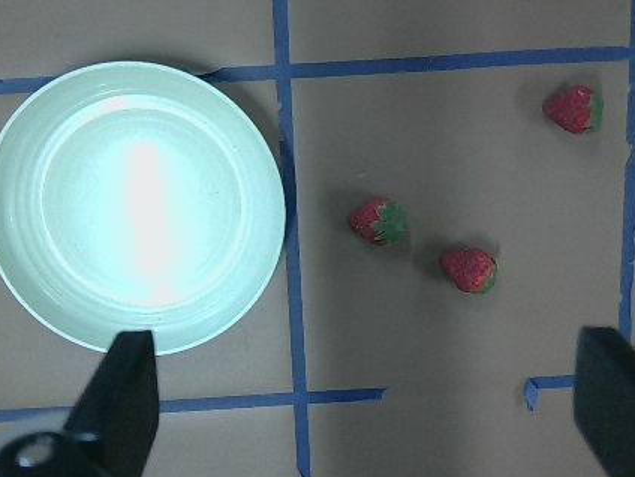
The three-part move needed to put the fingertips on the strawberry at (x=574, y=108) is 5.8 inches to the right, 0.8 inches up and 12.0 inches forward.
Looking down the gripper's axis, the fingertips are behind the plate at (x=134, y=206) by 12.3 inches.
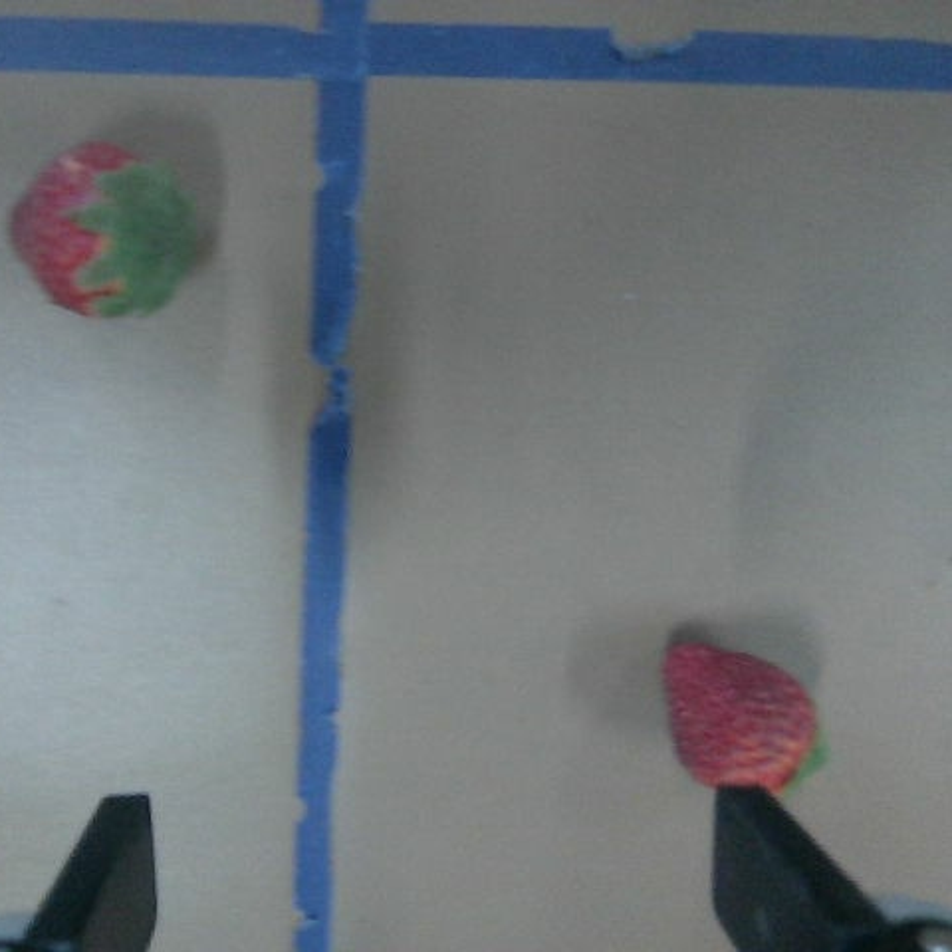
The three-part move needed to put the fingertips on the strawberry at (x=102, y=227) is 2.3 inches to the left, 4.0 inches up and 0.5 inches forward.
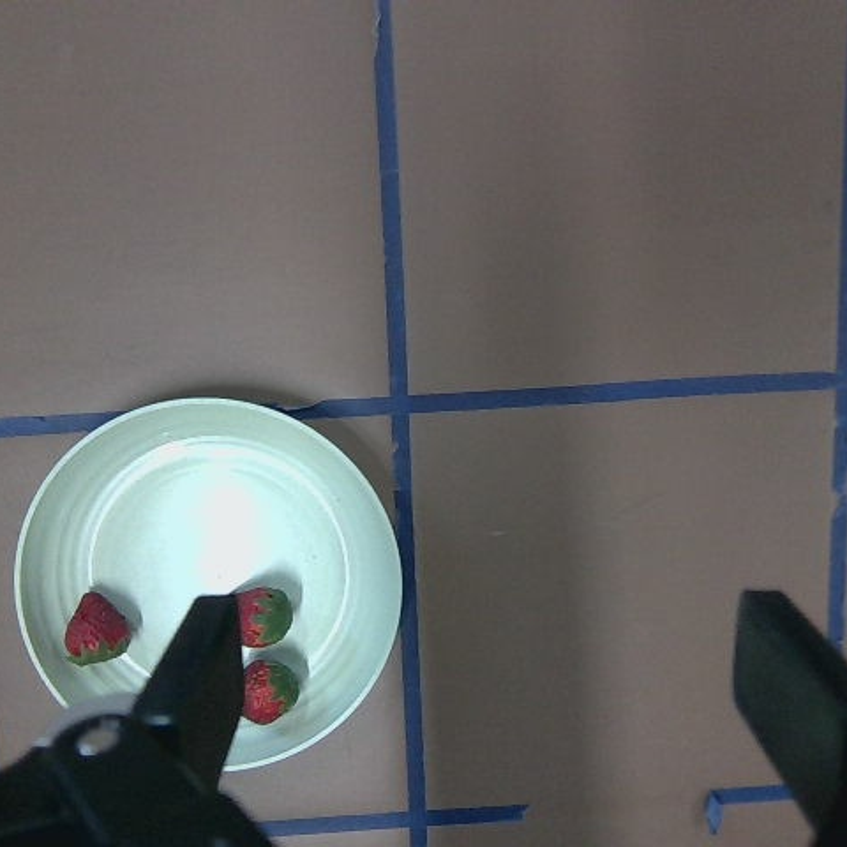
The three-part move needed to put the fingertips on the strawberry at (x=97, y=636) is 7.3 inches to the left, 4.8 inches down and 9.3 inches forward.
